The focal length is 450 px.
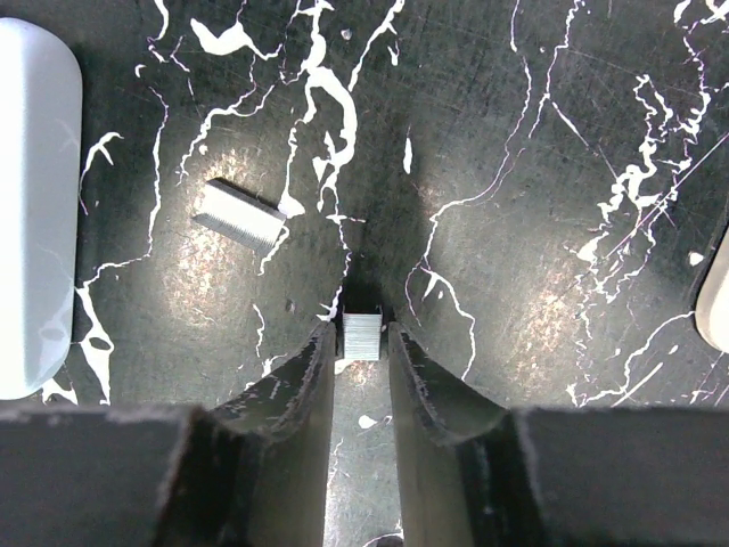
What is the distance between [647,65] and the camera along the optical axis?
0.129 m

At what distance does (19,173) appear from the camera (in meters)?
0.109

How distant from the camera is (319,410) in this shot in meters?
0.099

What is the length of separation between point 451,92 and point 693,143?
7.7 centimetres

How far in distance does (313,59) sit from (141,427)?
11.8 cm

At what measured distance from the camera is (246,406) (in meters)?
0.080

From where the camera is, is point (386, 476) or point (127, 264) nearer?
point (127, 264)

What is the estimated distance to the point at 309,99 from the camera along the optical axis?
13.0cm

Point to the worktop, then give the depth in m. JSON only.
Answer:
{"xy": [547, 171], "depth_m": 0.137}

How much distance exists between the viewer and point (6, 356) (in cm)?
12.4

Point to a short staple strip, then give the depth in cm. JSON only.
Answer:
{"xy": [362, 334], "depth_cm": 15.2}

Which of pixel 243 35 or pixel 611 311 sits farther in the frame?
pixel 611 311

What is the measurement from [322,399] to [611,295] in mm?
106

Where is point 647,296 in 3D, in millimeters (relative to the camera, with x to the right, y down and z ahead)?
(95, 6, 151)

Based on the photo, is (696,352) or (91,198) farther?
(696,352)

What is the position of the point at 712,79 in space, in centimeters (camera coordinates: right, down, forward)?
(10.1, -5.9, 13.0)

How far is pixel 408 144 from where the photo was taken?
134 millimetres

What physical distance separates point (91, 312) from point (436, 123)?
0.422 ft

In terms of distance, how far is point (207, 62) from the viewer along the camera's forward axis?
0.413 ft
